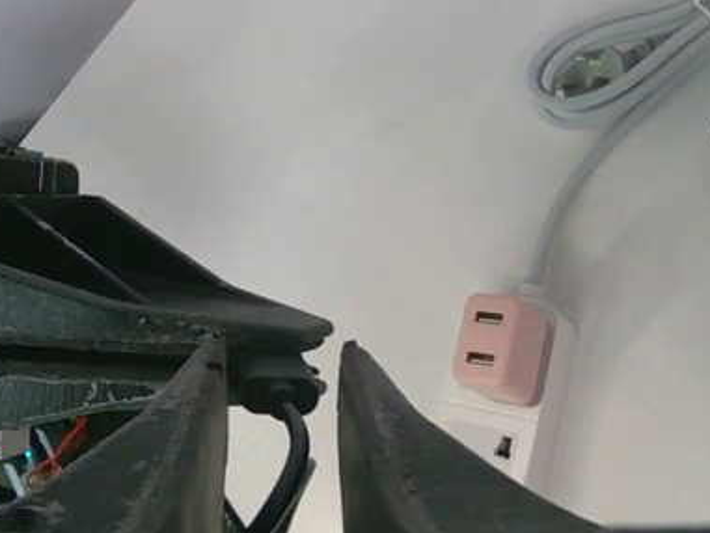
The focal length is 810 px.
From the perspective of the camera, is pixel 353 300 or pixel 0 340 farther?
pixel 353 300

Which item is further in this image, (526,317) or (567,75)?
(567,75)

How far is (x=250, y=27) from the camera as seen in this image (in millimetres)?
593

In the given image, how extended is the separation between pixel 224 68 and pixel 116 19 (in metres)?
0.217

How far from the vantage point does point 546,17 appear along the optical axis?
473 millimetres

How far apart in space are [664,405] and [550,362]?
54mm

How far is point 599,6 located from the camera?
0.460 metres

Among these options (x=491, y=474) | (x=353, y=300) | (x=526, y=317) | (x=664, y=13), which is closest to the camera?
(x=491, y=474)

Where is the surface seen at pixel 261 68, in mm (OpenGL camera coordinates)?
(-68, 143, -574)

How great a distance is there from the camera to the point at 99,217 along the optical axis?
0.629ft

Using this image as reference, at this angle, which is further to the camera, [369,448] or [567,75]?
[567,75]

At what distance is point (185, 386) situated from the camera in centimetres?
11.7

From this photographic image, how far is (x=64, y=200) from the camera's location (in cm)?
18.9

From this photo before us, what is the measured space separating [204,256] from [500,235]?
20.6 cm

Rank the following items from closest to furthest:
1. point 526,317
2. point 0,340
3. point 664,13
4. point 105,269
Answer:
point 0,340
point 105,269
point 526,317
point 664,13

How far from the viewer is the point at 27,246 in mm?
174

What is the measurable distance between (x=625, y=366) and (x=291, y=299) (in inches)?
7.82

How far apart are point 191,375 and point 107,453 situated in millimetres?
32

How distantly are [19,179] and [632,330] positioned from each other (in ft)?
0.988

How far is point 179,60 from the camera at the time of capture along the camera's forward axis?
2.036ft

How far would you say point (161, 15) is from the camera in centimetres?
65.0

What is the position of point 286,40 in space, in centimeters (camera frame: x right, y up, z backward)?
(-5.0, 16.1, -57.1)

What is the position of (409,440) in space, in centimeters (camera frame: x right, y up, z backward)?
(0.6, -2.1, -9.9)
